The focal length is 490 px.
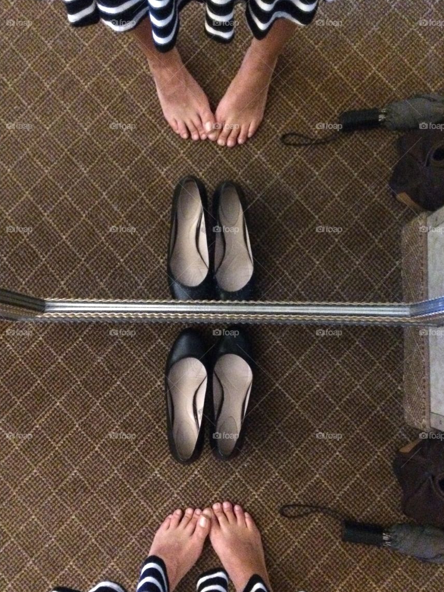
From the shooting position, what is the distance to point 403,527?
104 centimetres

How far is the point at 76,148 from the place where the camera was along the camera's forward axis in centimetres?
115

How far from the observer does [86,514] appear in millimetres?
1084

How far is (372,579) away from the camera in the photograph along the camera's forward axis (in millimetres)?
1074

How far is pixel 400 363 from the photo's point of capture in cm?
112

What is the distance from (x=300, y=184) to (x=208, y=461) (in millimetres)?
674

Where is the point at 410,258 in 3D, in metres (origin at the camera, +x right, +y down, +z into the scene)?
(0.42, -0.08, 1.08)

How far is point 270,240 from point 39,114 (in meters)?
0.63

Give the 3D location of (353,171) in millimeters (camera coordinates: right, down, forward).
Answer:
(309, -291, 1149)

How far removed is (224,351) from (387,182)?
547 mm

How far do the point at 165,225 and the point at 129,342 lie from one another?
0.29 meters

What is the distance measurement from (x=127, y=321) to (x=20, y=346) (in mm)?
388

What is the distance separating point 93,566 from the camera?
1070mm

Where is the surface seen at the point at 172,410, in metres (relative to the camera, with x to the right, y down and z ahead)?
(-0.11, 0.25, 1.07)

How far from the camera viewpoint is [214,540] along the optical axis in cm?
106

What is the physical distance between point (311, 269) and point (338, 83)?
0.45 m

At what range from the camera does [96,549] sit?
1075 mm

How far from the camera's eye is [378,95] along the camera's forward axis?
1.17 m
